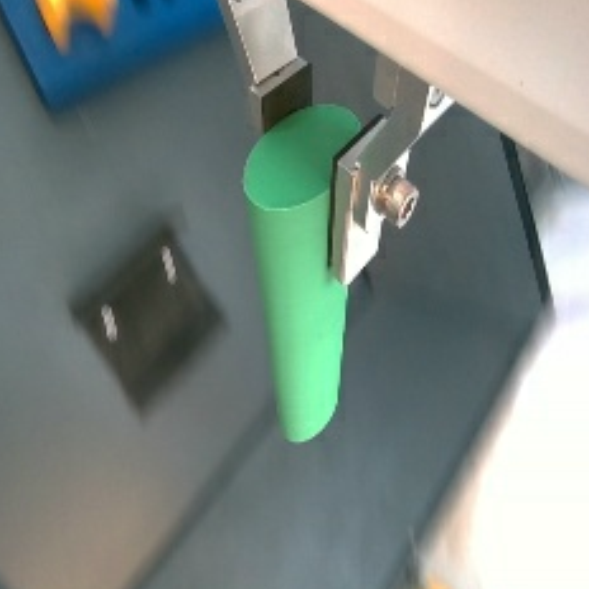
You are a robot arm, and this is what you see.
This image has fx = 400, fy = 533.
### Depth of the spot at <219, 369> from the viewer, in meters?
About 0.478m from the camera.

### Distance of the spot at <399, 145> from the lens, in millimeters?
Its depth is about 108mm.

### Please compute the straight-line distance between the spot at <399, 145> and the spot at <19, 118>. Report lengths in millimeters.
Estimated: 398mm.

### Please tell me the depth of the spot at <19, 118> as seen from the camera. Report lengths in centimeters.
About 36.9cm from the camera.

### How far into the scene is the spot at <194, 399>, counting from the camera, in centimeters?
46.3cm from the camera.

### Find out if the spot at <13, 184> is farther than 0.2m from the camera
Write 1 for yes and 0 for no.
1

